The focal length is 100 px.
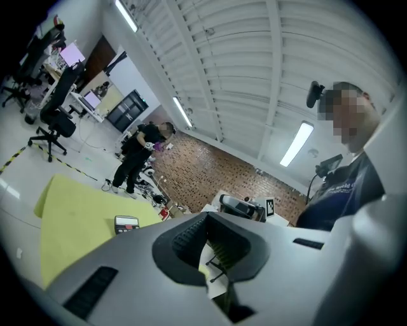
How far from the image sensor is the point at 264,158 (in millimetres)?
2624

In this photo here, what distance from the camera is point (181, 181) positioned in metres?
3.117

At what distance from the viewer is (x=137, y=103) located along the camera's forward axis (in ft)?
18.555

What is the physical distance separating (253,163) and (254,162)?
0.189ft

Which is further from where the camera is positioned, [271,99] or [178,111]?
[178,111]

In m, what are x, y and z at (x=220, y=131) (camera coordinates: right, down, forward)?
(0.481, -1.086, 3.110)

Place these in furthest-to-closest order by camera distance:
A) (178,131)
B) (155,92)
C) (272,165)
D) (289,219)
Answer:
(178,131) → (155,92) → (272,165) → (289,219)

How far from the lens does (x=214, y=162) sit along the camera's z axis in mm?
3081

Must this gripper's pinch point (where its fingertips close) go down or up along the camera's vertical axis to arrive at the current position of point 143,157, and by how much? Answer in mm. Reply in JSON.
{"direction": "up", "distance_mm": 161}

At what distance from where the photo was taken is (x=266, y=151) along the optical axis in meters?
2.427

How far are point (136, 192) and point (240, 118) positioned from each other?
9.800ft

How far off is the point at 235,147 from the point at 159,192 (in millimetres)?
2942

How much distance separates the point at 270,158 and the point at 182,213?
2806mm

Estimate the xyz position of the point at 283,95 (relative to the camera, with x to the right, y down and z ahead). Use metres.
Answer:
(1.240, -1.094, 1.105)

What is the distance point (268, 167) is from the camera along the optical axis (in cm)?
247.0

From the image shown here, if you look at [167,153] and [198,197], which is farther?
[167,153]

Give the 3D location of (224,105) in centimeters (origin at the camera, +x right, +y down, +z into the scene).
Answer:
(44.6, -143.7, 213.4)

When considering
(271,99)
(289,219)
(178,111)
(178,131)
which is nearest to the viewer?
(271,99)

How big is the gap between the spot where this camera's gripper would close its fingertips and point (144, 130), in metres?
1.690

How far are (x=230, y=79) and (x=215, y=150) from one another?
7.120ft

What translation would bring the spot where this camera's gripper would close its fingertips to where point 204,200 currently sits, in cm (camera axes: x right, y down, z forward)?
(-4.9, 98.2, 249.2)

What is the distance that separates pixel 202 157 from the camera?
333.5 cm

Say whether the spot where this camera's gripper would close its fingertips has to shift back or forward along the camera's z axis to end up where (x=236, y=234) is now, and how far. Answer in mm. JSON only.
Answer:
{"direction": "back", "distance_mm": 38}

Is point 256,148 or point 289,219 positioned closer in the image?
point 289,219

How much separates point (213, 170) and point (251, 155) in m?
1.289

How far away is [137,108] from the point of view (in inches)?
230.28

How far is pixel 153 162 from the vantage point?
3.989 m
